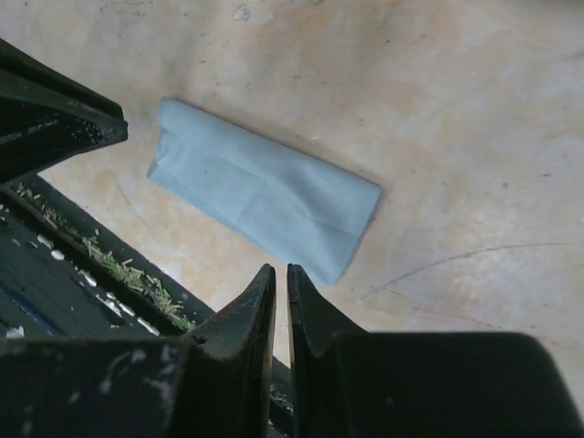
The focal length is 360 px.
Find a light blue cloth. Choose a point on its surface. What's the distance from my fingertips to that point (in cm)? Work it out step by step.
Where the fingertips would meet: pixel (282, 270), depth ≈ 14.9 cm
Light blue cloth: pixel (303, 209), depth ≈ 20.2 cm
Ahead = object depth − fingertip depth = 20.2 − 14.9 = 5.3 cm
Right of the fingertips ≈ 1.0 cm
Down from the fingertips ≈ -2.7 cm
Distance = √(ahead² + right² + down²) = √(5.3² + 1.0² + (-2.7)²) = 6.0 cm
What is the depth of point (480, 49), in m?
0.163
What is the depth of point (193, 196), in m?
0.223
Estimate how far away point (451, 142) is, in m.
0.173
